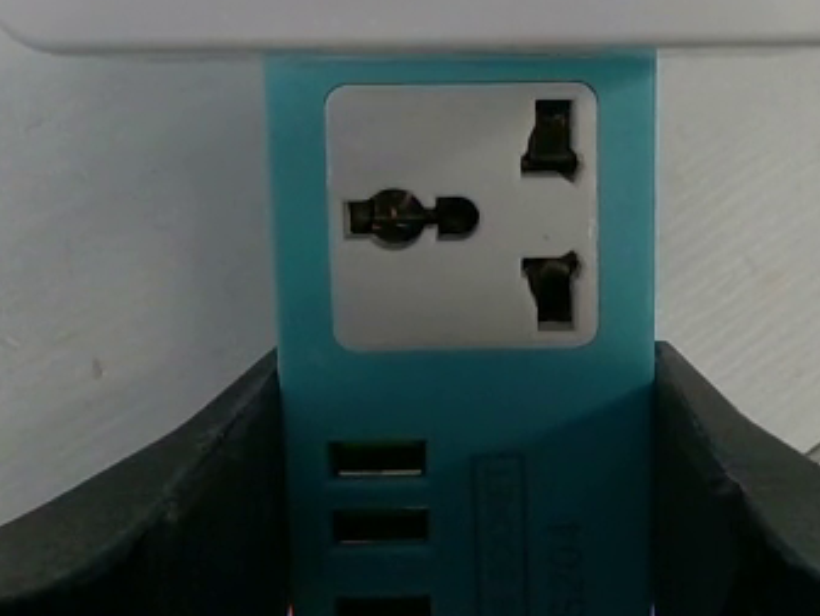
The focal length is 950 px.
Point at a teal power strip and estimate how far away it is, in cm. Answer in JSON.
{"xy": [465, 483], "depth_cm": 12.0}
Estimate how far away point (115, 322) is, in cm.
16.0
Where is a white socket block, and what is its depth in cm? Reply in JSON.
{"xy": [434, 142], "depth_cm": 11.4}
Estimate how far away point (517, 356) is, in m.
0.118
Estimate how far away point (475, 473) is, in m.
0.120
